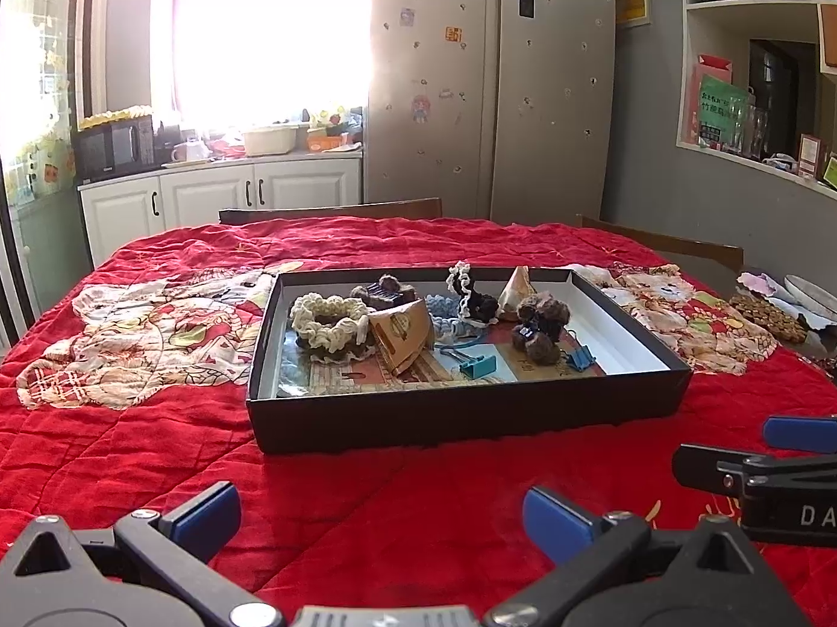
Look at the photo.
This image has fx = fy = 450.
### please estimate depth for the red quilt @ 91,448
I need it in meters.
0.269 meters

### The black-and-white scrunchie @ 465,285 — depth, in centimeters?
36.6 centimeters

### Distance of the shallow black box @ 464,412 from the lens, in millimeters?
273 millimeters

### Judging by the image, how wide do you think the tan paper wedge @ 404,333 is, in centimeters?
4.3 centimeters

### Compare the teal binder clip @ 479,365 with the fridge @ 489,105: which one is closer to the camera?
the teal binder clip

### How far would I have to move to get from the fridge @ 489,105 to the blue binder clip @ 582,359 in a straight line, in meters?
1.367 meters

